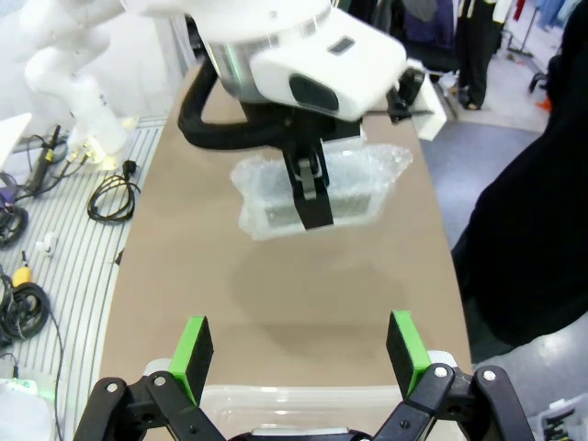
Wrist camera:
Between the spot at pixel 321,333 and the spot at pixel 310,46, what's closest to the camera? The spot at pixel 310,46 is in front.
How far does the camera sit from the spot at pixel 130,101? Somewhere near 1881 mm.
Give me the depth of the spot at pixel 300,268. Looks like 546 mm.
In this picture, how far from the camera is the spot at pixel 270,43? 170 mm or so.
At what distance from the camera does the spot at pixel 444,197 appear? That's 1776 mm.
